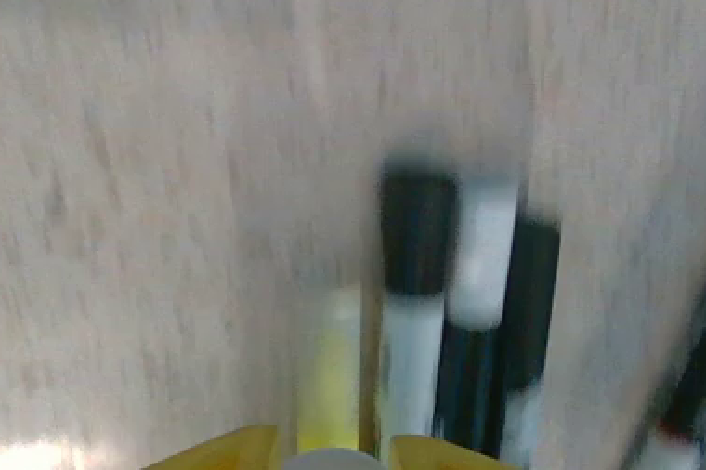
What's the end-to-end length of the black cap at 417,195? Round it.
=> 3 cm end to end.
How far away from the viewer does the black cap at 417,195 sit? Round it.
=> Depth: 16 cm.
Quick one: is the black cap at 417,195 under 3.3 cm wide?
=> Yep.
